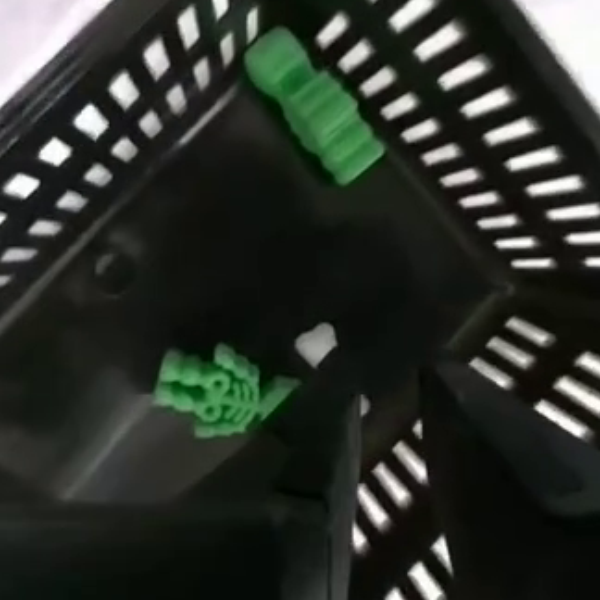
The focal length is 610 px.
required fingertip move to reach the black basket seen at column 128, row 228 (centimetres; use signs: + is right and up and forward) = -5.6, 2.1, 2.8
